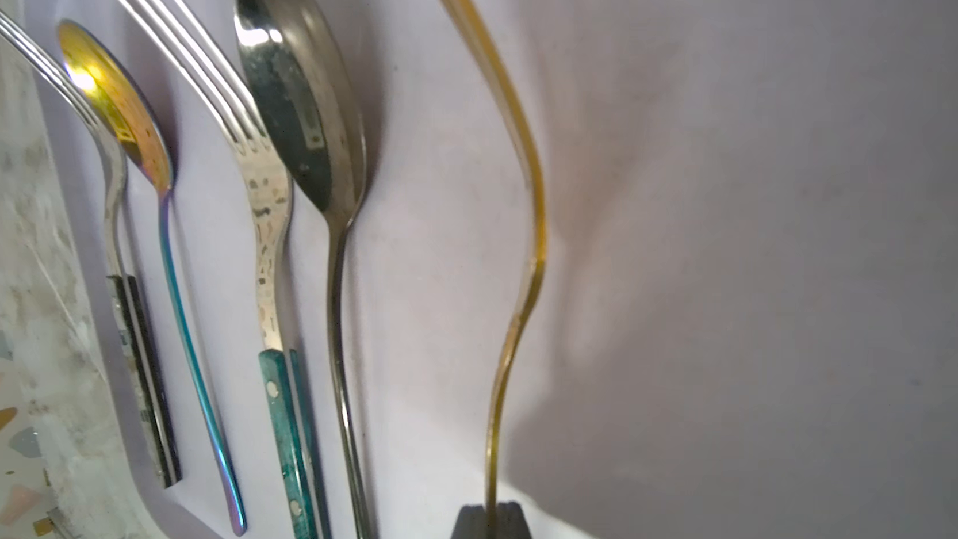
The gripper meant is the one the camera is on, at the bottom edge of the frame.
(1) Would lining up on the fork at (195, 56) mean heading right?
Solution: No
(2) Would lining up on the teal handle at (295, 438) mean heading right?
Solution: No
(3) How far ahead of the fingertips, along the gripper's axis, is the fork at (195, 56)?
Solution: About 0.084 m.
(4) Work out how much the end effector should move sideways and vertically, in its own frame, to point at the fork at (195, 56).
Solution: Left by 0.099 m / up by 0.099 m.
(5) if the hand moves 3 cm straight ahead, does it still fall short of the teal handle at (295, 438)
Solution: Yes
